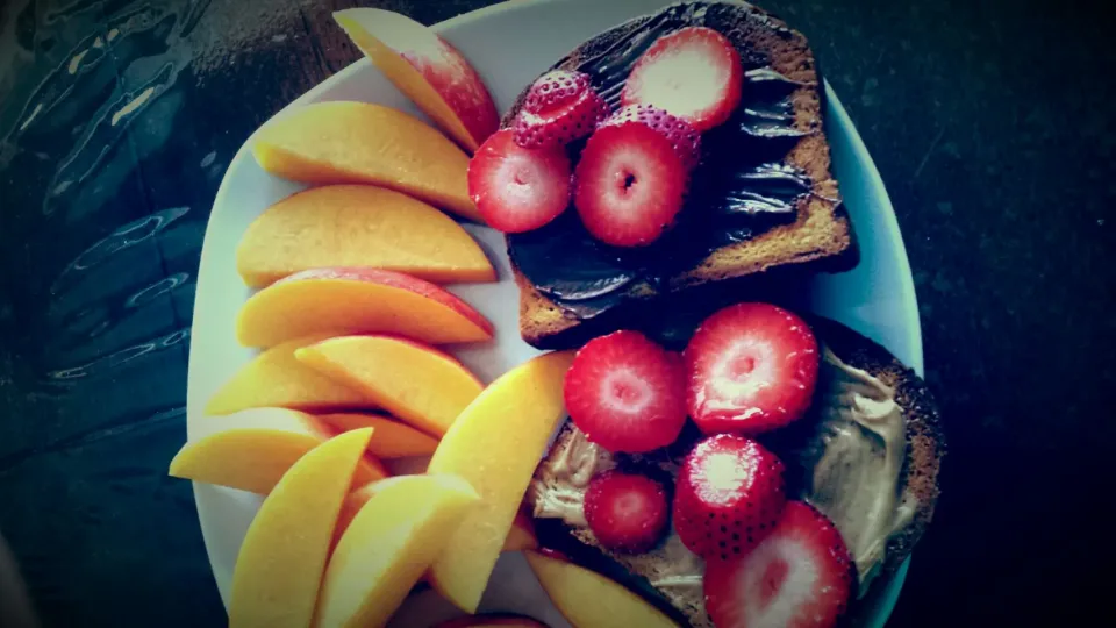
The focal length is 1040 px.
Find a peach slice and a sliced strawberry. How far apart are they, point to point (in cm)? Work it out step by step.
Peach slice: pixel (495, 468), depth ≈ 26.1 cm
Sliced strawberry: pixel (750, 370), depth ≈ 24.5 cm
Gap across the image ≈ 6.6 cm
Depth gap = 26.1 - 24.5 = 1.6 cm
Straight-line distance = √(gap across the image² + depth gap²) = √(6.6² + 1.6²) = 6.8 cm
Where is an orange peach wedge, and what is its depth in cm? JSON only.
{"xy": [357, 309], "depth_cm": 27.5}
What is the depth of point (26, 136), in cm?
29.7
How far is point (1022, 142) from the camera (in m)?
0.28
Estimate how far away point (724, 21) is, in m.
0.26
